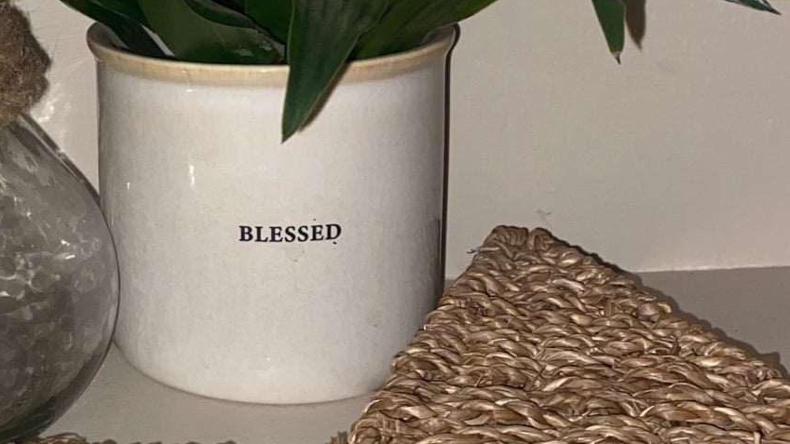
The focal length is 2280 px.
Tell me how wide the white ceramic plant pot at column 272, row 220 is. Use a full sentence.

The real-world width of the white ceramic plant pot at column 272, row 220 is close to 12.4 centimetres.

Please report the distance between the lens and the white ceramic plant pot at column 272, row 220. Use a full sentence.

The depth of the white ceramic plant pot at column 272, row 220 is 78.3 centimetres.

